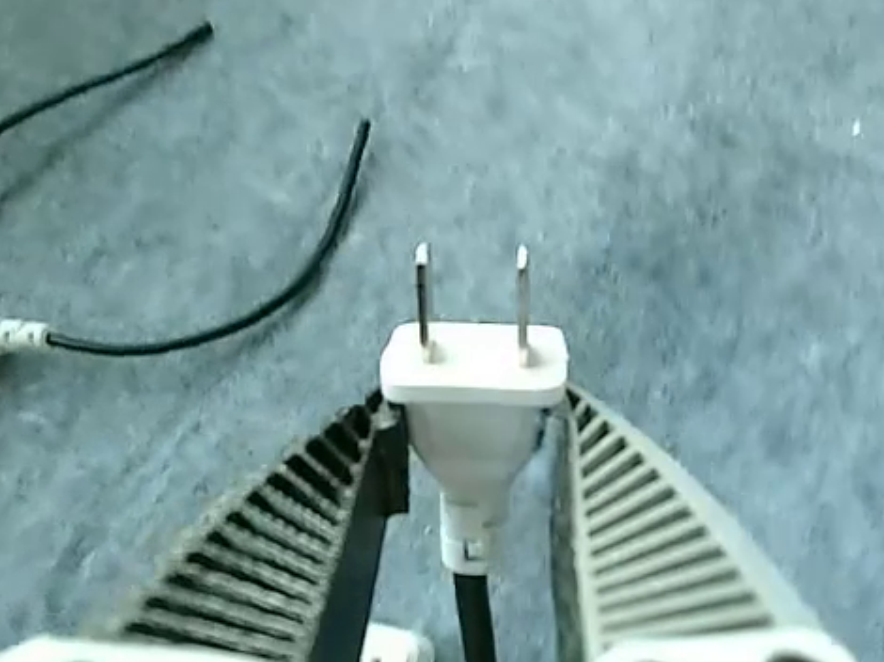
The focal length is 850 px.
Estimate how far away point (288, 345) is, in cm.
24.3
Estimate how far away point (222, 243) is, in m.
0.260
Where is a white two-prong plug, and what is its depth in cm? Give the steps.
Pixel: (473, 386)
Edges: (381, 373), (536, 426)
Apparent size = √((536 − 381)² + (426 − 373)²) = 164 px
Actual size ≈ 2.3 cm
Depth = focal length × actual size / apparent size = 850 × 2.3 / 164 = 11.9 cm
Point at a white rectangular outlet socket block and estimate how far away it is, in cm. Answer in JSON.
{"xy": [397, 655], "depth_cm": 18.8}
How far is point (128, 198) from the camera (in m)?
0.273
